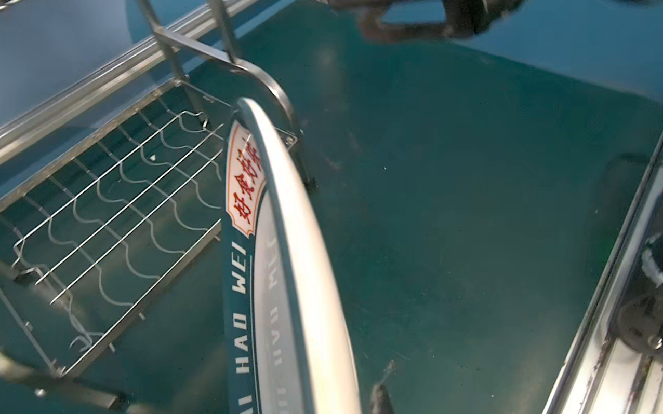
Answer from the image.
Compute the depth of the spot at column 565, row 256 in camera coordinates. I need it in centimeters. Reply in plain English. -> Around 36.3 cm.
If you measured straight from the spot at column 605, row 8 to the spot at column 572, row 45 with a ruler, what would you get, in centimeters? Reply in plain English. -> Just about 6.0 cm.
Pick the farther one: the spot at column 515, row 353 or the spot at column 303, row 247. Reply in plain English. -> The spot at column 515, row 353 is more distant.
When you look at this picture and think about how far things are from the camera, which would you say is nearer, the spot at column 572, row 45 or the spot at column 581, row 147? Reply in plain English. -> The spot at column 581, row 147 is closest.
If I'm looking through this camera, how far away is the spot at column 124, row 342, in centimeters? Reply in plain English. -> Approximately 38.6 cm.
